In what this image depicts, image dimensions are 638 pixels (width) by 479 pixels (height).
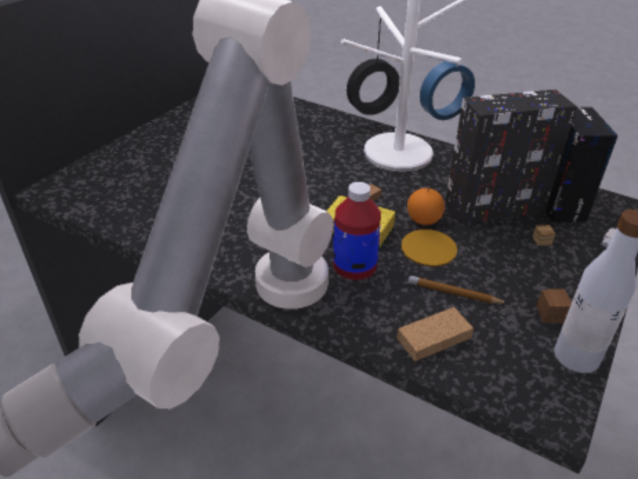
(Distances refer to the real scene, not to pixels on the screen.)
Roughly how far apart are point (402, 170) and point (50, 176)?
64.6 centimetres

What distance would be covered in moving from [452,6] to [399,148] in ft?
0.904

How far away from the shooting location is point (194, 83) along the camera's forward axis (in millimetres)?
1346

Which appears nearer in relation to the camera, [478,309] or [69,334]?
[478,309]

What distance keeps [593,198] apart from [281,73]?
639mm

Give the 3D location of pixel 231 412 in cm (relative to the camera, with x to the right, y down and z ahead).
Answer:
(-21.7, 43.3, 150.2)

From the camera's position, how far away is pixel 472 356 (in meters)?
0.774

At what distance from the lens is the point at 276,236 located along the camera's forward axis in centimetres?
77.9

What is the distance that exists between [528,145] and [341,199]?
314 mm

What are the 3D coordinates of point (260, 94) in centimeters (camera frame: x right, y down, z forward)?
(-5.6, -14.1, 57.6)

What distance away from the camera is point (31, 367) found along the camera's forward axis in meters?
1.613

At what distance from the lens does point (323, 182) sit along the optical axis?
109.5 cm

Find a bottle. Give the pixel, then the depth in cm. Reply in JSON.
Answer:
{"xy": [356, 233], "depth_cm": 83.5}

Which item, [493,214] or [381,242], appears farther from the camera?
[493,214]

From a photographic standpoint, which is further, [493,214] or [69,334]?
[69,334]

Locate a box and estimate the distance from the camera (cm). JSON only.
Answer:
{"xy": [507, 153], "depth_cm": 92.8}

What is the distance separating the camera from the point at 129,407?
151.4 cm

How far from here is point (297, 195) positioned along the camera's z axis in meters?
0.737

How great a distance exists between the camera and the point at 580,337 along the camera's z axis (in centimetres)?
72.1
